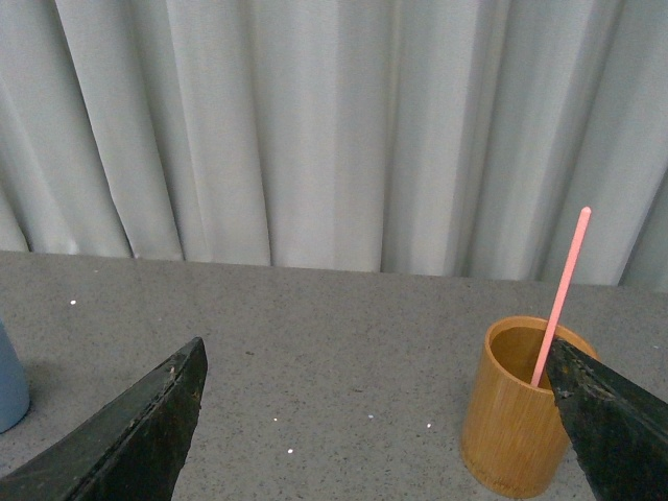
1. 9 cm forward along the gripper axis — would that still leave it short of the blue cup?
a) No
b) Yes
b
2. The blue cup: left or right of the hand?
a) left
b) right
a
3. Tell me the sideways offset of the coral-pink chopstick relative to the end effector.
a) right: 18.7 cm
b) left: 18.7 cm
a
4. Report the blue cup's offset above or below the gripper's aim line in the gripper's frame.
a) up: 24.9 cm
b) down: 24.9 cm
b
5. Determine whether the bamboo holder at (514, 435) is within 50 cm of the end-effector fingertips.
a) No
b) Yes
b
